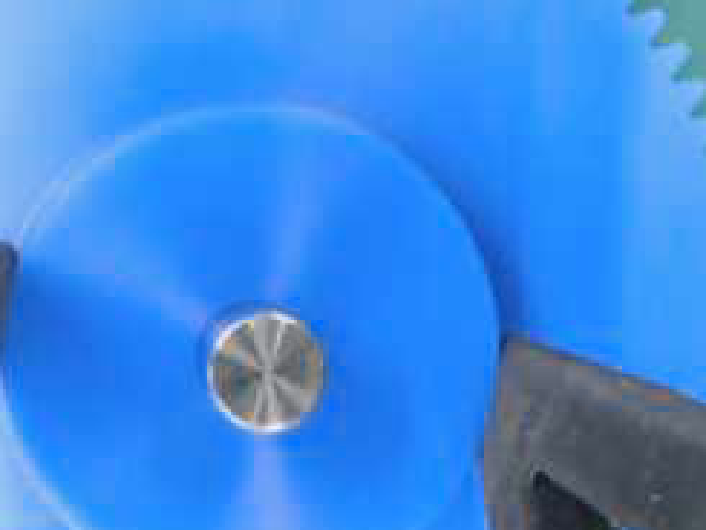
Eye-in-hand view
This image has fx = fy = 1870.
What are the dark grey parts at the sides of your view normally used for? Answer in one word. Gripping
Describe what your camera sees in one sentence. A round blue disc with a shiny metal circle set in it sits on a blue surface, with a dark grey gripper part at its right and a green toothed edge in the top right corner.
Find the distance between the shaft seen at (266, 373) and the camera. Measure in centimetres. 18.1 cm
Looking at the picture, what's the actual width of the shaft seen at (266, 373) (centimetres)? 1.1 cm
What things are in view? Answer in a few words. Blue disc, metal circle, dark gripper parts, green toothed piece, blue surface.
